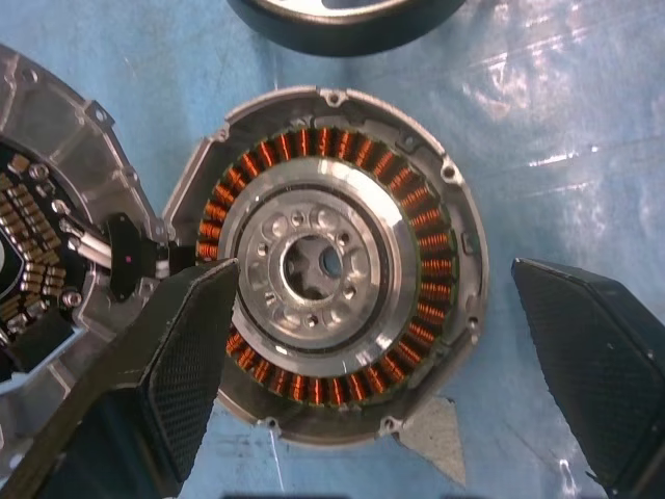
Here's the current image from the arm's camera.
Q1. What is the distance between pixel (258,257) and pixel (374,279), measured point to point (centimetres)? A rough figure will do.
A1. Approximately 3 centimetres.

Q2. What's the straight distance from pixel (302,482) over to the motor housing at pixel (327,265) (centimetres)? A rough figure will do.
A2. My estimate is 9 centimetres.

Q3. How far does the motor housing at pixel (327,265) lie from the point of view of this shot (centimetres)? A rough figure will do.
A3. Estimated at 12 centimetres.

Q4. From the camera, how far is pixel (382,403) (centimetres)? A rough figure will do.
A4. Maybe 11 centimetres.

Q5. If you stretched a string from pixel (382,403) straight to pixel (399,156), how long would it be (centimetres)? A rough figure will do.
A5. 7 centimetres

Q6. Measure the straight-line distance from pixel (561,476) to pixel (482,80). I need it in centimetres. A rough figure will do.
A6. My estimate is 12 centimetres.

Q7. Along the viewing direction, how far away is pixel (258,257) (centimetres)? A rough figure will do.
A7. Its depth is about 12 centimetres.

